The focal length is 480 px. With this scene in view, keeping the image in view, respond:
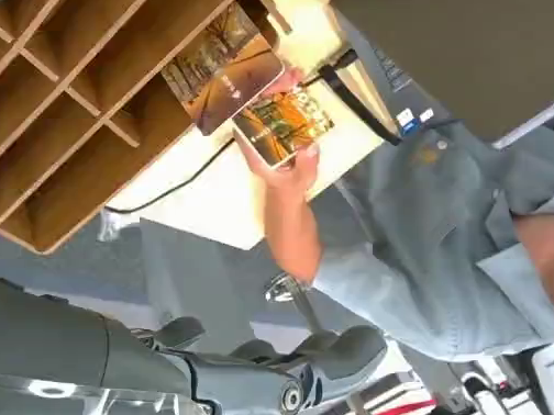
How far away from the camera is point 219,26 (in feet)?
0.766

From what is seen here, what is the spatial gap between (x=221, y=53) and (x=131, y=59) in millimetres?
51

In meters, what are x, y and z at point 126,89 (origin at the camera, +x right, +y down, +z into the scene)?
(-0.077, -0.060, 0.240)

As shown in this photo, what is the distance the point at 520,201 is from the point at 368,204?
0.862 feet

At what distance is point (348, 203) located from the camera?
98.8 centimetres

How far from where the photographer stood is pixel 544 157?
0.881m

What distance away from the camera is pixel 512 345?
2.562 ft

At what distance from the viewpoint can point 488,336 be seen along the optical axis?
0.776 metres

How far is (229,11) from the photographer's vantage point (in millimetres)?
232

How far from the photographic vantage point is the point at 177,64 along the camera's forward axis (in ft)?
0.802

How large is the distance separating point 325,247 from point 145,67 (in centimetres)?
58.6

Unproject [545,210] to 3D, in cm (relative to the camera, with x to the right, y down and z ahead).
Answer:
(45.4, 0.6, 83.5)

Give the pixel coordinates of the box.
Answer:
(31,102)

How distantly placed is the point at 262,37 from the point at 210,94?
0.036 metres

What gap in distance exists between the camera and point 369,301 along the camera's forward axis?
784mm
